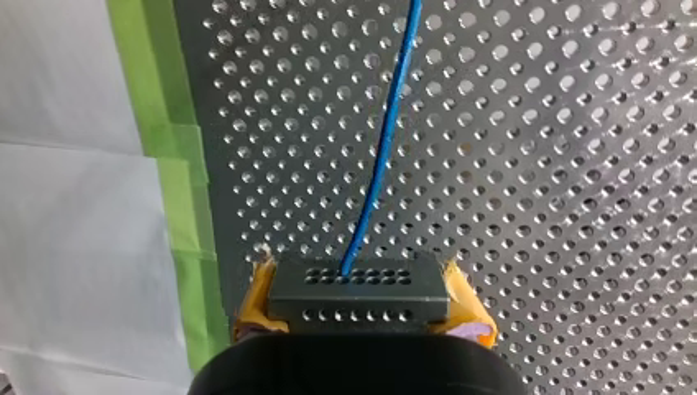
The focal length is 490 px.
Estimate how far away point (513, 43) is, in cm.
30.0
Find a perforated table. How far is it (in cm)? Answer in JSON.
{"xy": [558, 165], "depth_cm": 32.3}
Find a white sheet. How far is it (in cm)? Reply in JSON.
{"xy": [74, 204], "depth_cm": 42.8}
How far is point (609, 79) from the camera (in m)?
0.300
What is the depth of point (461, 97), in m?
0.319
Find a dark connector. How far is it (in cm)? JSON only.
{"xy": [359, 285], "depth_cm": 11.7}
